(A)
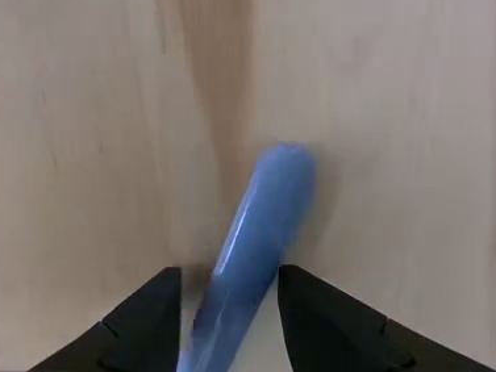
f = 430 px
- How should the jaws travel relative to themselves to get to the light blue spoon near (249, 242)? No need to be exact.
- Right by 0 centimetres / up by 1 centimetre / forward by 0 centimetres.
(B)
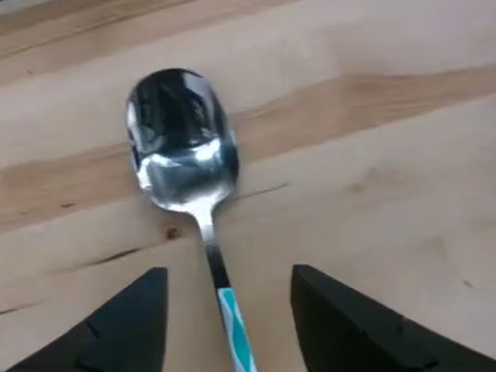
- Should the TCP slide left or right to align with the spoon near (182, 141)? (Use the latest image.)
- Left.
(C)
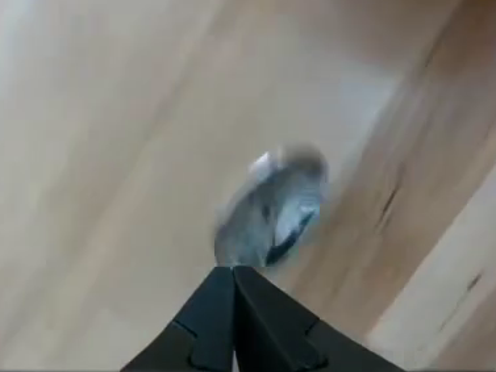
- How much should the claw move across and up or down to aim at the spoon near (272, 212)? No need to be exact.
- Right by 2 centimetres / up by 0 centimetres.
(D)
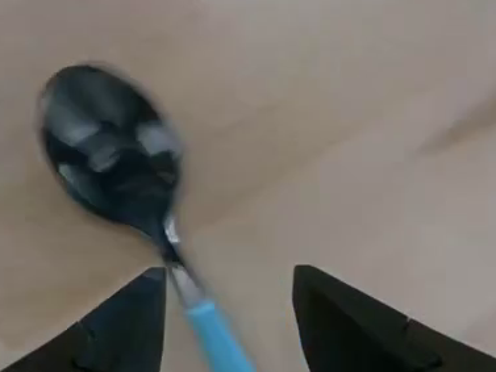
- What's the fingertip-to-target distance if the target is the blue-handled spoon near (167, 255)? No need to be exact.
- About 3 centimetres.
